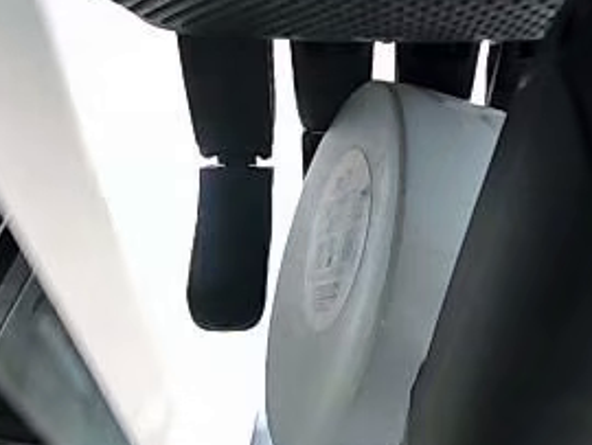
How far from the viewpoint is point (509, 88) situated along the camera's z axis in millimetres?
118

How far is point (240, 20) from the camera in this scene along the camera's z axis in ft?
0.291

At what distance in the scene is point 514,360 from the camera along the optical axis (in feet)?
0.184

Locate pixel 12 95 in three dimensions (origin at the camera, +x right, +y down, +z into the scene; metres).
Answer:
(-0.072, -0.033, 0.180)

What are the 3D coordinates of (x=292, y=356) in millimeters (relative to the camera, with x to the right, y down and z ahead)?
(0, 25, 125)

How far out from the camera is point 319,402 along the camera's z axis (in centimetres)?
10.6

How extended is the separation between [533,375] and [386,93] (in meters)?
0.064

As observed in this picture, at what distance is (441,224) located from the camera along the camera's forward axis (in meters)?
0.094

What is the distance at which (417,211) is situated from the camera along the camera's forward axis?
94mm

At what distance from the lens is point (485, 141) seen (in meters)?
0.099

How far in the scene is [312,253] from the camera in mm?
124

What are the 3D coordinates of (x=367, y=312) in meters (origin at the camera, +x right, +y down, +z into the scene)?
(0.011, 0.013, 0.096)

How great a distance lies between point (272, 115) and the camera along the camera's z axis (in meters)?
0.141
